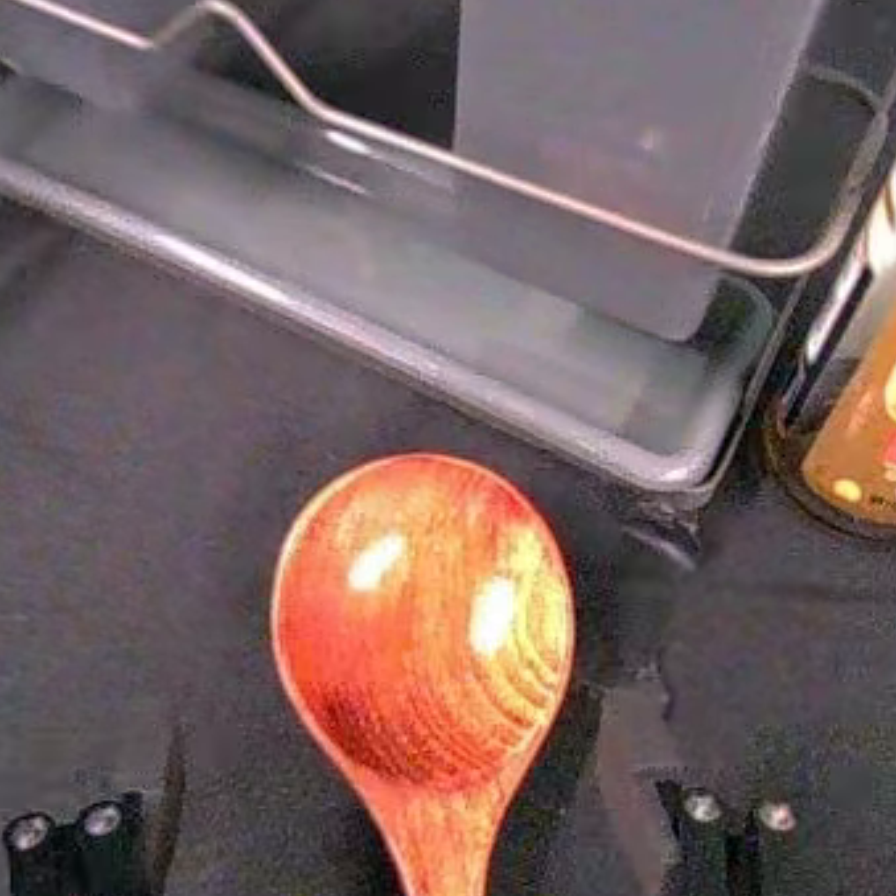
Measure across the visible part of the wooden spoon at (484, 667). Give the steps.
Real size ≈ 5.4 cm
Endpoints: (325, 752), (574, 619)
Size in the image = √((574 − 325)² + (752 − 619)²) = 282 px
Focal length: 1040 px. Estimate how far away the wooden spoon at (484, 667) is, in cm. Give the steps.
Depth = focal length × real size / size in the image = 1040 × 5.4 / 282 = 19.9 cm
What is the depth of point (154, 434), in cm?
26.3
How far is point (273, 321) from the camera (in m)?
0.28
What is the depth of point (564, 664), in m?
0.20
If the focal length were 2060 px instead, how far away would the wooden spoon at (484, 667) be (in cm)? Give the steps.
Depth = focal length × real size / size in the image = 2060 × 5.4 / 282 = 39.4 cm
